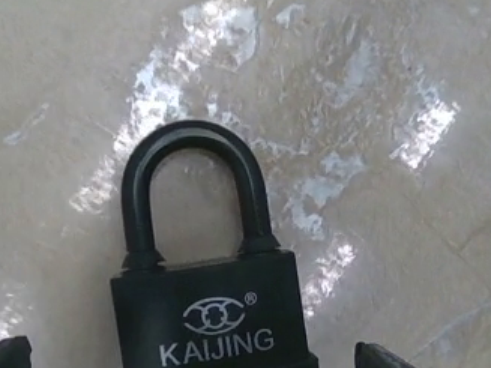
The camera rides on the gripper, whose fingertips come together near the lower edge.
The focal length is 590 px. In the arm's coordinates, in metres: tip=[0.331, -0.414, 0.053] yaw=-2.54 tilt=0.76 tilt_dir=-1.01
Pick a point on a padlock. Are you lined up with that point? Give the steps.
Padlock: at (218, 359)
Going straight down, the gripper lands at: (190, 342)
Gap right in the image ≈ 0.007 m
Gap up in the image ≈ -0.005 m
Image right, in the arm's axes = (cos(yaw), sin(yaw)) = (cos(-2.54), sin(-2.54)) = (-0.824, -0.566)
Image up, in the arm's axes = (-sin(yaw), cos(yaw)) = (0.566, -0.824)
Move = gap right × image right + gap up × image up = 0.007 × (-0.824, -0.566) + (-0.005) × (0.566, -0.824) = (-0.009, 0.000) m
Goal = tip + move = (0.331, -0.414) + (-0.009, 0.000) = (0.322, -0.414) m
Distance to move = √((-0.009)² + 0.000²) = 0.009 m
Lined up (within 0.02 m)? 0.009 < 0.02, so yes
